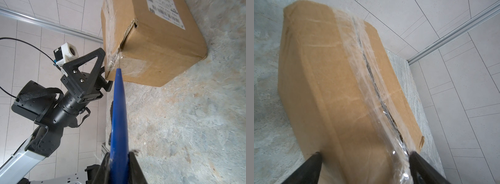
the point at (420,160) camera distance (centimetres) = 8
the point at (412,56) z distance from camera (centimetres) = 76
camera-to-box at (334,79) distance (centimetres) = 9
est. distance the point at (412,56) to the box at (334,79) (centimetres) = 76
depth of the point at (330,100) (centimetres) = 8
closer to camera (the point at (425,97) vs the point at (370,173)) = point at (370,173)
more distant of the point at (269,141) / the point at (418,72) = point at (418,72)
